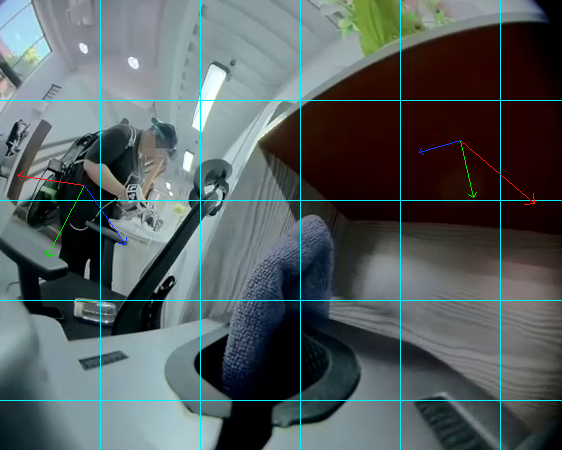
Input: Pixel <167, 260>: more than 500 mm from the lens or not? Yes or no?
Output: No.
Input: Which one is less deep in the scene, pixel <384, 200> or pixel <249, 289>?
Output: pixel <249, 289>
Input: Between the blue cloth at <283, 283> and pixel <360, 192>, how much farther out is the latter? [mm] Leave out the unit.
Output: 44
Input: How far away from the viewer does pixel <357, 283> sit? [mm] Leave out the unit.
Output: 137
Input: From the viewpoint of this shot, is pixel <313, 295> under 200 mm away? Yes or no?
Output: Yes.
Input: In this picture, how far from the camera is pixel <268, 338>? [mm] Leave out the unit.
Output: 59
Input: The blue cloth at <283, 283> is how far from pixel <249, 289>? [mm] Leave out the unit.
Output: 19
